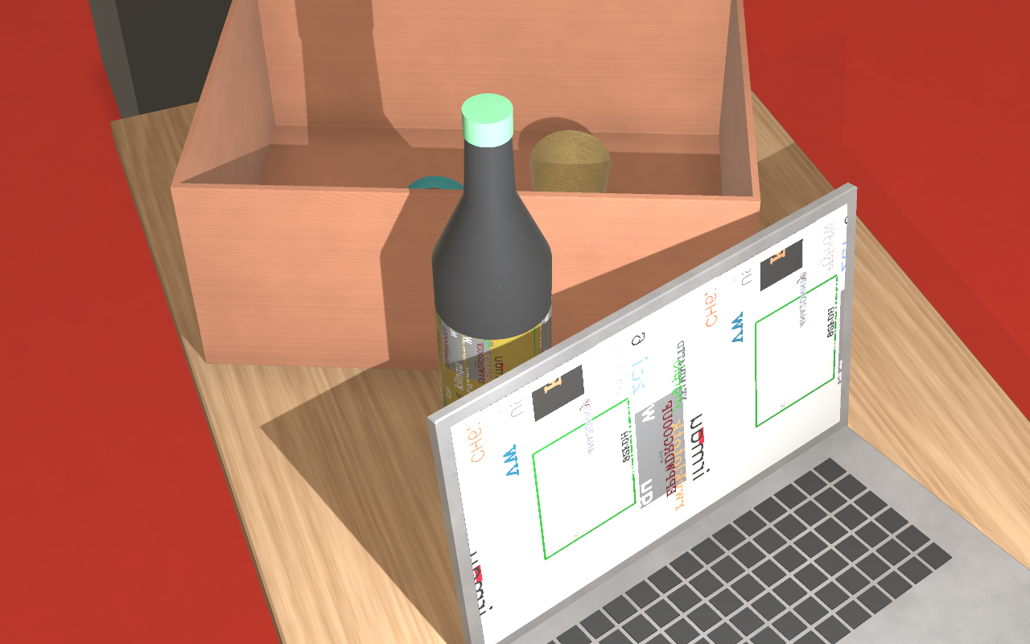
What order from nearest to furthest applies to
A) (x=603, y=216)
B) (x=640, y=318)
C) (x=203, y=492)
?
(x=640, y=318)
(x=603, y=216)
(x=203, y=492)

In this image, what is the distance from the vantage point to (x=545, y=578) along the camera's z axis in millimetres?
1008

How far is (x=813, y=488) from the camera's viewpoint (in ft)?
3.623

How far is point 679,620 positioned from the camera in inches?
40.41

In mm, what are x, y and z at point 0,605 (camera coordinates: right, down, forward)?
(-687, 379, 2157)

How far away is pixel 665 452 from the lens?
102.7 cm

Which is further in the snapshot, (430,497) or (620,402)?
(430,497)

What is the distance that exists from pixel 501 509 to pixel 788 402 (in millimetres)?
243

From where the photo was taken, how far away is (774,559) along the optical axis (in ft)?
3.483

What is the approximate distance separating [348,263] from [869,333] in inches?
15.83

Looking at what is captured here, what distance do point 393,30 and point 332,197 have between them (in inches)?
11.87

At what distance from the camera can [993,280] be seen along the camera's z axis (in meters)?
2.597

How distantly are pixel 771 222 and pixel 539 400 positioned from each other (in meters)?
0.464

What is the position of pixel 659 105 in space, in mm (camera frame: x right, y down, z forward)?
(124, -187, 1392)

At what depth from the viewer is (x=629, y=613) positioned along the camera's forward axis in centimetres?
103.1

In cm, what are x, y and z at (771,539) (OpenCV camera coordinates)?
(17.0, 14.5, 107.2)

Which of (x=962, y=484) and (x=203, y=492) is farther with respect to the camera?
(x=203, y=492)

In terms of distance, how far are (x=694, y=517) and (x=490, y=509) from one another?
192mm

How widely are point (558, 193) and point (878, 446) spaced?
294mm

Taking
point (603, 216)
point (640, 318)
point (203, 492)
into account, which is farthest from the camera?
point (203, 492)

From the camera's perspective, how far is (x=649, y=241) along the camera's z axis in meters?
1.111

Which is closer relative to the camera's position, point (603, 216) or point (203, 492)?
point (603, 216)

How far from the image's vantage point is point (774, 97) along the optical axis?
2.967 meters
